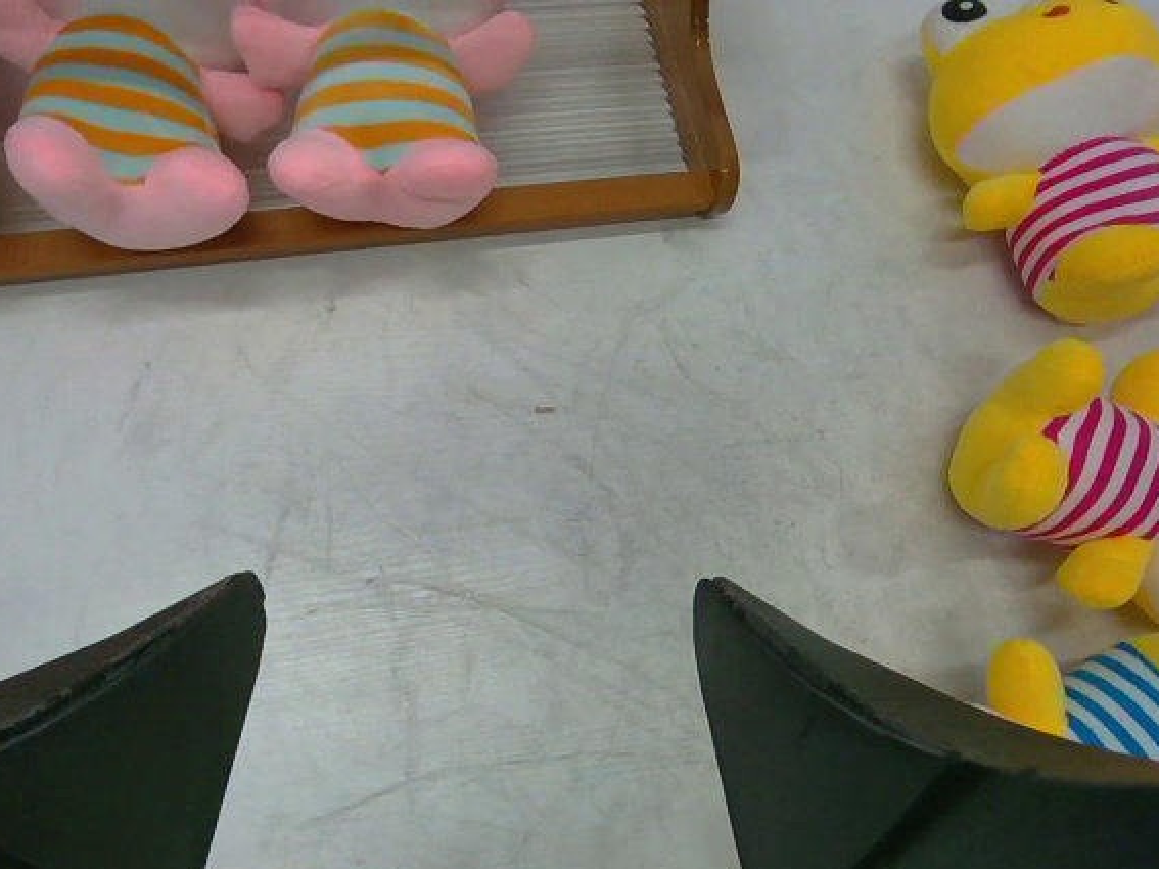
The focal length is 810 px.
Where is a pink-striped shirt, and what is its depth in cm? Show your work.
Position in the image: (1115, 448)
Endpoints: (1094, 401), (1094, 538)
Size in pixels = 538 - 401 = 137 px
Actual size ≈ 6.2 cm
Depth = focal length * actual size / size in pixels = 810 * 6.2 / 137 = 36.7 cm
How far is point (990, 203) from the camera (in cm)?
41.2
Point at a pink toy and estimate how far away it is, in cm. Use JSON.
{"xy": [383, 148], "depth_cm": 35.1}
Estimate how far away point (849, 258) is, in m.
0.45
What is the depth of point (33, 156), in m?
0.31
